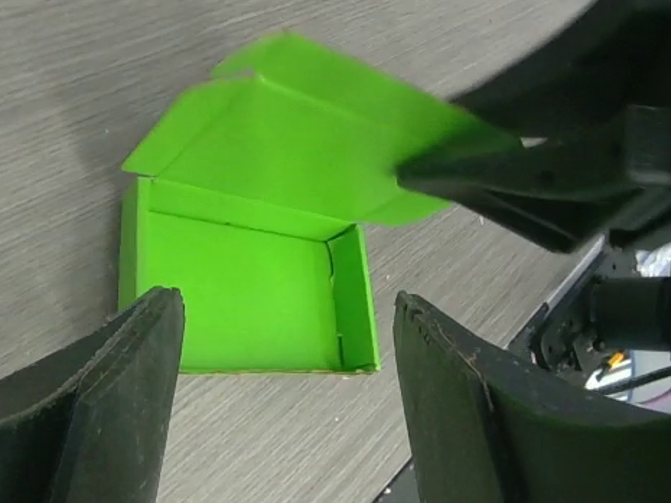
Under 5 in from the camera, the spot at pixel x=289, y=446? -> No.
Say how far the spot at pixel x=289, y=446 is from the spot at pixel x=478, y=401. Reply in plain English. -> 9.3 in or so.
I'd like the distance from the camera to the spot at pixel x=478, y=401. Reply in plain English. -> Looks like 3.3 in.
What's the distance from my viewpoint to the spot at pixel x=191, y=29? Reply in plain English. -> It's about 11.1 in away.
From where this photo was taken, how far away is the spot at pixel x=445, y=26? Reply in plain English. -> Depth: 16.6 in.
